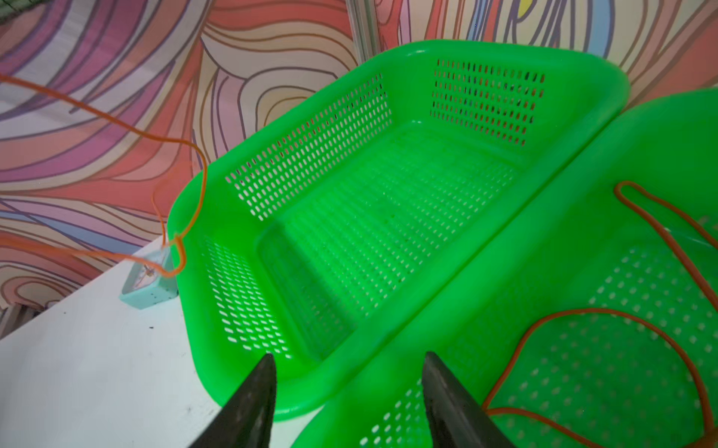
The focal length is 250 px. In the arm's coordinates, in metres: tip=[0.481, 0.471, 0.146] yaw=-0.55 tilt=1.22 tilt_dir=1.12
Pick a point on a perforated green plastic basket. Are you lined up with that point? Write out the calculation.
Perforated green plastic basket: pixel (355, 204)
Where the gripper would land if it went straight down: (357, 383)
Gap right in the image ≈ -0.014 m
Gap up in the image ≈ 0.203 m
Image right, in the arm's axes = (cos(yaw), sin(yaw)) = (cos(-0.55), sin(-0.55)) = (0.853, -0.523)
Image up, in the arm's axes = (-sin(yaw), cos(yaw)) = (0.523, 0.853)
Move = gap right × image right + gap up × image up = -0.014 × (0.853, -0.523) + 0.203 × (0.523, 0.853) = (0.094, 0.180) m
New position = tip + move = (0.481, 0.471) + (0.094, 0.180) = (0.575, 0.651) m
Length of the move = √(0.094² + 0.180²) = 0.203 m
Lined up (within 0.02 m)? 0.203 ≥ 0.02, so no
